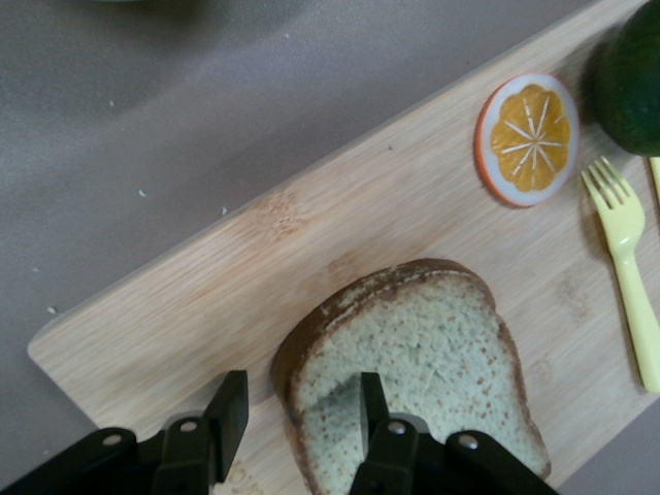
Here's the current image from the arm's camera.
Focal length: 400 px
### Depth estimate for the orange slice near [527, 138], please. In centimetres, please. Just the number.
17.8

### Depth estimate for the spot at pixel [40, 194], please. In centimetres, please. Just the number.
13.9

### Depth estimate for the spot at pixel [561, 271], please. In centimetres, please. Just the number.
20.6

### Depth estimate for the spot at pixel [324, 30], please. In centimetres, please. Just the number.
15.9

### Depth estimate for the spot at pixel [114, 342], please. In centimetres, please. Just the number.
14.4

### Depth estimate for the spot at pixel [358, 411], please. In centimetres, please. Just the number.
16.3

